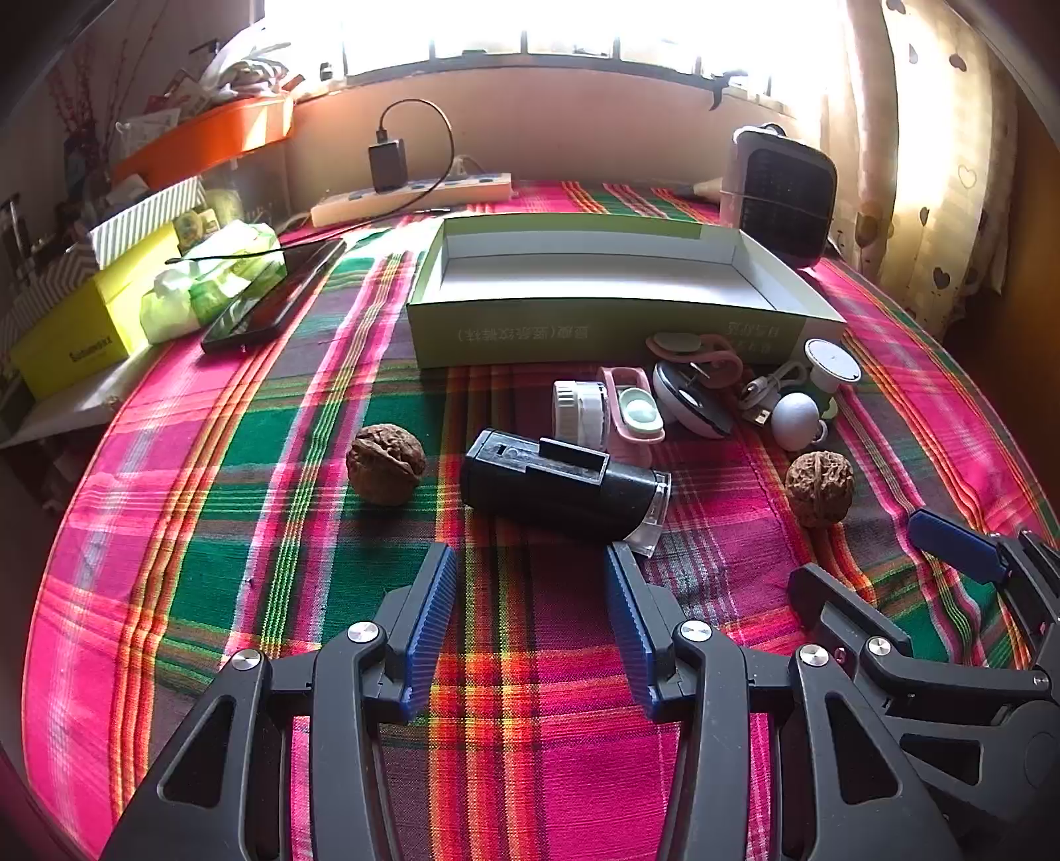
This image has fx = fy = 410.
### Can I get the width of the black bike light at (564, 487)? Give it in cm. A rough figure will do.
3

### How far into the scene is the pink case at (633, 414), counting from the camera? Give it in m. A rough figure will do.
0.14

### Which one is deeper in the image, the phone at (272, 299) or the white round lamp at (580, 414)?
phone

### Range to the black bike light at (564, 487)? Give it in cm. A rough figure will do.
12

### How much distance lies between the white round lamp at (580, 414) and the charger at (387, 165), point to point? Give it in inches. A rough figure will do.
18

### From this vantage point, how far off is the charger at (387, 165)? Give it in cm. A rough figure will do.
39

